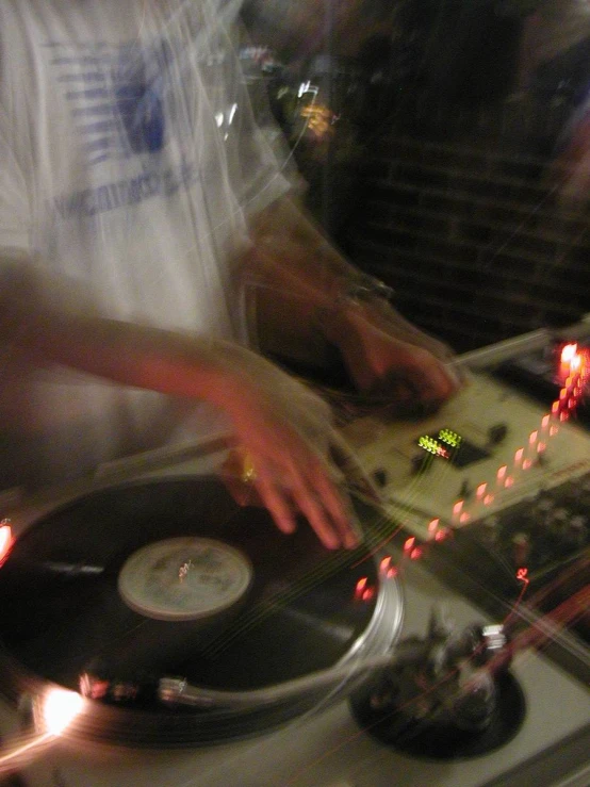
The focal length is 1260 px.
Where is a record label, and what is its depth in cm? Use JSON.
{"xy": [184, 578], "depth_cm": 93.8}
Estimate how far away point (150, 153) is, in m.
1.125
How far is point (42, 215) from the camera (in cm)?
103.7
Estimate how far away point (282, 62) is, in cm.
129.3
